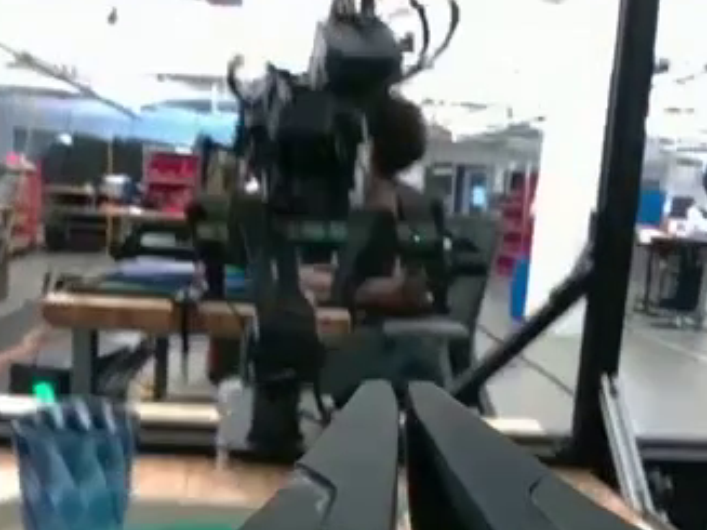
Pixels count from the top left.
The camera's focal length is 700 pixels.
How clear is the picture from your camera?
It's rather blurry, and the bright areas at the top are washed out.
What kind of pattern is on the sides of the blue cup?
A faceted, diamond-like pattern
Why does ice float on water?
Ice floats because it is less dense than liquid water.
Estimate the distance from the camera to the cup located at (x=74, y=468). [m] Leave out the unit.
0.48
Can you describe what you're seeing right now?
I see my dark gripper fingers in front of a tabletop with a blue cup at the left, with a black robot arm, a seated person and a large, bright workspace beyond.
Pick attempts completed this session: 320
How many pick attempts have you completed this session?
I've completed 320 pick attempts this session.
